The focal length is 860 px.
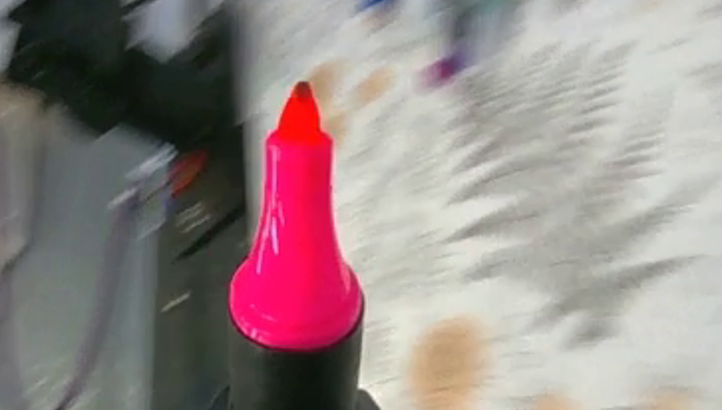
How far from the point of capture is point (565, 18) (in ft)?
1.21

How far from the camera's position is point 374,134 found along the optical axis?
0.45m

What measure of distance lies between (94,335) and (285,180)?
579 millimetres

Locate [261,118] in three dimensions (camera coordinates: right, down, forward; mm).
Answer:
(-64, -54, 549)

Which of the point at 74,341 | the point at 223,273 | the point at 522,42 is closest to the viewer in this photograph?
the point at 522,42

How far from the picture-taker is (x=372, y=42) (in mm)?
478

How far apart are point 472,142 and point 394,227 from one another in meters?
0.05

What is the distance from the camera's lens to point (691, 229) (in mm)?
287

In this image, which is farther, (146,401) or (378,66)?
(146,401)

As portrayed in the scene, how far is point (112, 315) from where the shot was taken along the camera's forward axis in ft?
2.00

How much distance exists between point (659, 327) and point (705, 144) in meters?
0.06

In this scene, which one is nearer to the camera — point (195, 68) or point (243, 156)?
point (243, 156)

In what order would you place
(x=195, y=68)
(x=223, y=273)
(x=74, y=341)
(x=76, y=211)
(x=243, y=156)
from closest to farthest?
1. (x=223, y=273)
2. (x=243, y=156)
3. (x=195, y=68)
4. (x=74, y=341)
5. (x=76, y=211)

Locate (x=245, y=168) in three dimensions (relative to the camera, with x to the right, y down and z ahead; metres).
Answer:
(-0.072, -0.022, 0.535)

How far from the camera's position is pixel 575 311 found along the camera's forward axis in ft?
1.01

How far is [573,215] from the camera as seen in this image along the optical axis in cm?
32.6

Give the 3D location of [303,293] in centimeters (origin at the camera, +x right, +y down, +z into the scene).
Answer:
(-0.6, 1.0, 9.4)

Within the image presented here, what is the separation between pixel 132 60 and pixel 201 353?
18.6cm

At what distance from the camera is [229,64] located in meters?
0.60

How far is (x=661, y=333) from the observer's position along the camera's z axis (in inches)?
11.00

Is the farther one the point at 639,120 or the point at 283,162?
the point at 639,120

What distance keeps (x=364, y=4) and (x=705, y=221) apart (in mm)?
269

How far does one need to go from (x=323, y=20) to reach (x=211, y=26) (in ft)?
0.45
